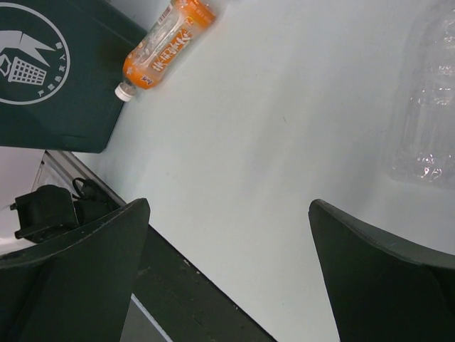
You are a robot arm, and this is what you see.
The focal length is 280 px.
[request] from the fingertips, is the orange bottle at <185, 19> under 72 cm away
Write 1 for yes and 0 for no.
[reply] 1
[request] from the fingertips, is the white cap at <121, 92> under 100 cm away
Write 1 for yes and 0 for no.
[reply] 1
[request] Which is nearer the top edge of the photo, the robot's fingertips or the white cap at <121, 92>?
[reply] the white cap at <121, 92>
